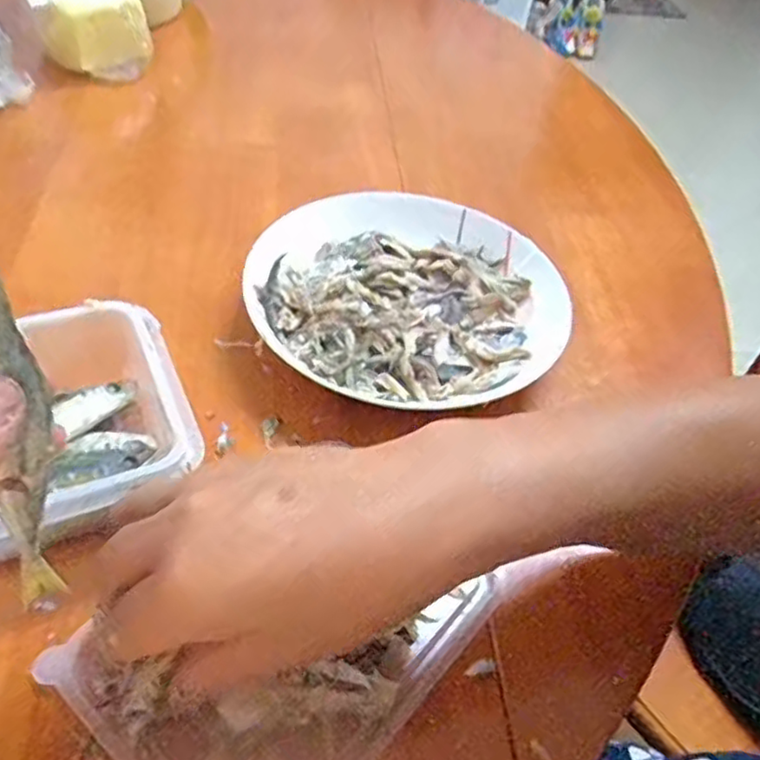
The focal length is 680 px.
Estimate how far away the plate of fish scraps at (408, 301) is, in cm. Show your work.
Edges: (242, 299), (571, 299)
True size ≈ 21.7 cm
Size in pixels = 571 − 242 = 329 px
Distance from the camera = focal length × true size / size in pixels = 680 × 21.7 / 329 = 44.9 cm
